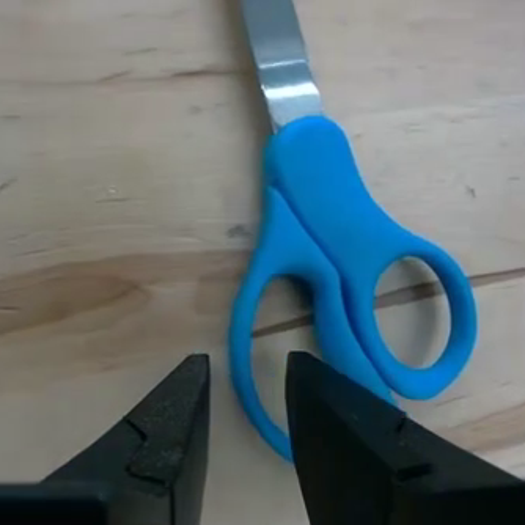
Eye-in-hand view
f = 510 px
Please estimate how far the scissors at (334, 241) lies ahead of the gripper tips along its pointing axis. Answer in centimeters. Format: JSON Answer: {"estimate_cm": 0.5}
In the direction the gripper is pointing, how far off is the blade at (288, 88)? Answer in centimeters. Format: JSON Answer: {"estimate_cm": 1.3}
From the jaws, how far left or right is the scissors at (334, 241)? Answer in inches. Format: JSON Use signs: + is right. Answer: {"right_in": 0.7}
